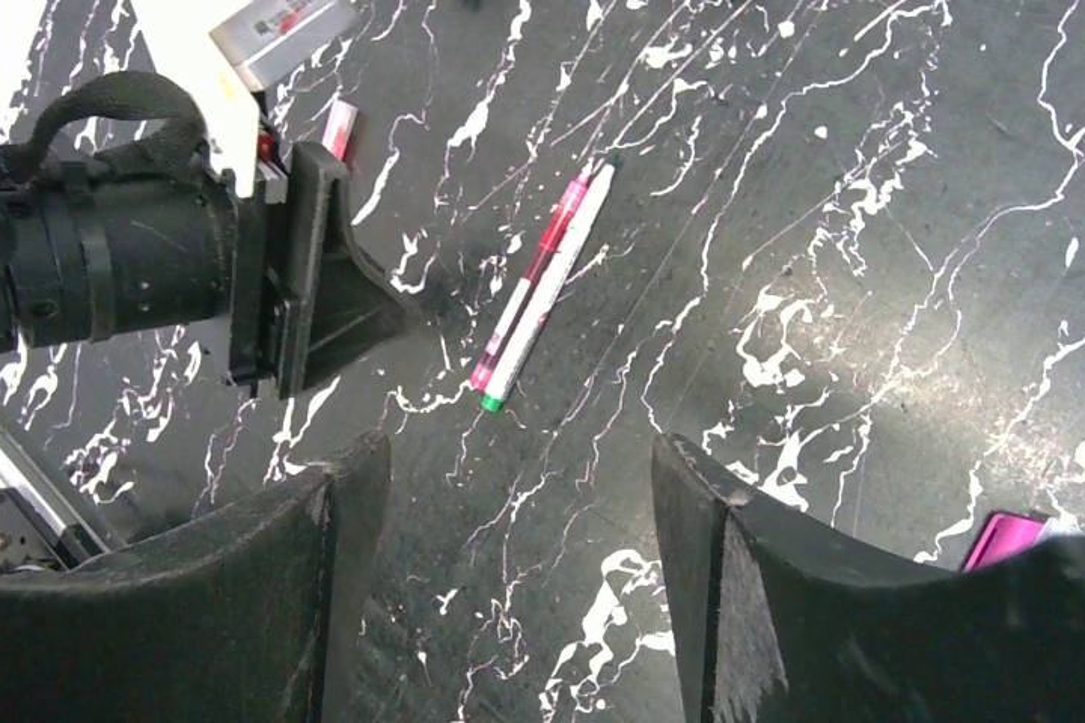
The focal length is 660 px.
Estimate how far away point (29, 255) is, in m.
0.181
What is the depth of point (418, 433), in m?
0.344
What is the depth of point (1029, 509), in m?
0.241
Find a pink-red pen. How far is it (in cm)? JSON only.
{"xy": [576, 192], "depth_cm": 30.9}
